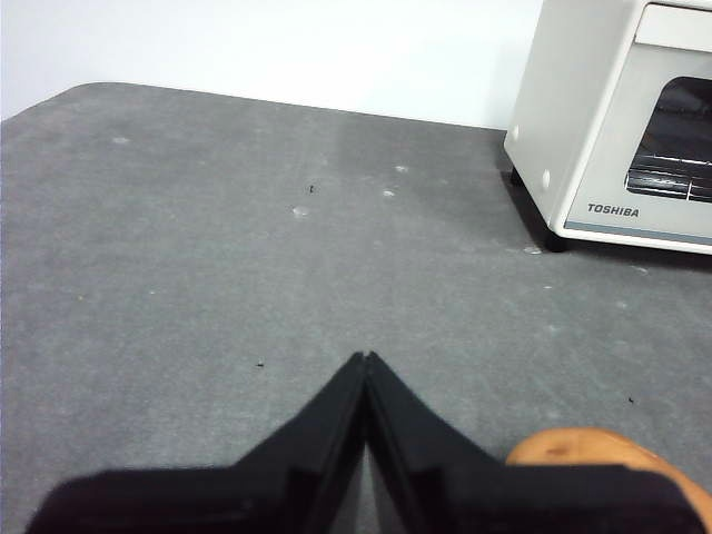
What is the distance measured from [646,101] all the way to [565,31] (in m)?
0.12

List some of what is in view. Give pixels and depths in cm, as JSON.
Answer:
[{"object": "potato", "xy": [601, 451], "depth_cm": 20.2}, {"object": "oven", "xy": [590, 124], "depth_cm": 36.8}]

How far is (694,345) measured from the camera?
35.4 cm

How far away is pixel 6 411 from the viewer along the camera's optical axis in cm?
24.5

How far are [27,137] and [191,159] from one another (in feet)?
0.55

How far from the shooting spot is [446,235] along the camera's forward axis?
44.8 cm

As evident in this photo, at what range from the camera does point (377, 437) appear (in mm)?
101

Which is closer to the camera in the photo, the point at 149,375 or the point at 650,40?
the point at 149,375

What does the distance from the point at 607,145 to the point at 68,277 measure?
15.22 inches

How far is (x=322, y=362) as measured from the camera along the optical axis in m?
0.30

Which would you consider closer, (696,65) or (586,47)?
(696,65)

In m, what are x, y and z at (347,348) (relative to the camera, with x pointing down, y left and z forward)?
(0.050, 0.010, 0.310)

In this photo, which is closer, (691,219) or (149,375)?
(149,375)

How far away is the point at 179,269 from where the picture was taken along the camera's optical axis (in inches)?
14.03

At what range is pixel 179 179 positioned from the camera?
47.4 cm

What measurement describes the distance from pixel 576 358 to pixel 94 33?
70.2 cm

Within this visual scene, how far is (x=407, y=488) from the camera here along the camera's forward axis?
0.241 feet

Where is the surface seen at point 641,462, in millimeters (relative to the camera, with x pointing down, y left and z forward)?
(75, -107, 196)
